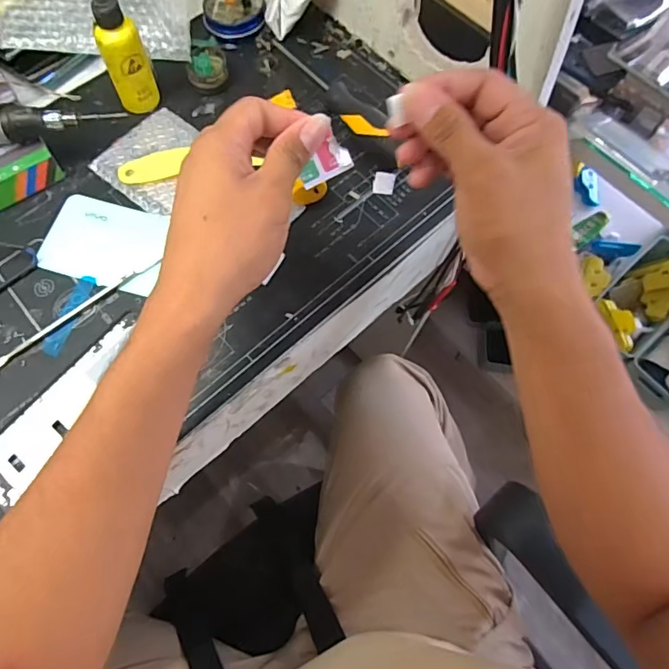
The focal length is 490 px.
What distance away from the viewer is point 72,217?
0.40 m

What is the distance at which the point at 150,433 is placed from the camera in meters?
0.26

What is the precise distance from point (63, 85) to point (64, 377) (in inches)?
11.59

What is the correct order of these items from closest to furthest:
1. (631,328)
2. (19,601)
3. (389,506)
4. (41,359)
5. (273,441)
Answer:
(19,601)
(41,359)
(389,506)
(631,328)
(273,441)

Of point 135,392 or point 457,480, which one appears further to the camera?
point 457,480

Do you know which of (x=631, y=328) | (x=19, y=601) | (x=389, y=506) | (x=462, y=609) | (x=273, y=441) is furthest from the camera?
(x=273, y=441)

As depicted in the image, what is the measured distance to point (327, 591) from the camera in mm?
522

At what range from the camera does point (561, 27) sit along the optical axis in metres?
0.34

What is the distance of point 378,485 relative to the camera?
0.54 meters

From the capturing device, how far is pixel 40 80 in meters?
0.44

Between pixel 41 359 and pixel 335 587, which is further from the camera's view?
pixel 335 587

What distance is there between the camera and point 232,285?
0.847ft

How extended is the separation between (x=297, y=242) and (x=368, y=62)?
21.1cm

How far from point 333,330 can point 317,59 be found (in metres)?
0.27

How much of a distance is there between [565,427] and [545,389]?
1.00 inches

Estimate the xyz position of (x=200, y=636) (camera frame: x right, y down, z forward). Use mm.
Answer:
(-145, 322, 515)

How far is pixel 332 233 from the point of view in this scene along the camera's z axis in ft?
1.35

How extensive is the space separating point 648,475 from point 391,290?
0.25 meters

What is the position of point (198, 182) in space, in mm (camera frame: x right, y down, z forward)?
(-75, -82, 256)

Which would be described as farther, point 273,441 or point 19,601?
point 273,441

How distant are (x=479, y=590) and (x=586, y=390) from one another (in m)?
0.28

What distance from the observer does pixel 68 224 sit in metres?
0.40

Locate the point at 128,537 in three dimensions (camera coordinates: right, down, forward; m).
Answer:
(-0.116, 0.113, 0.265)
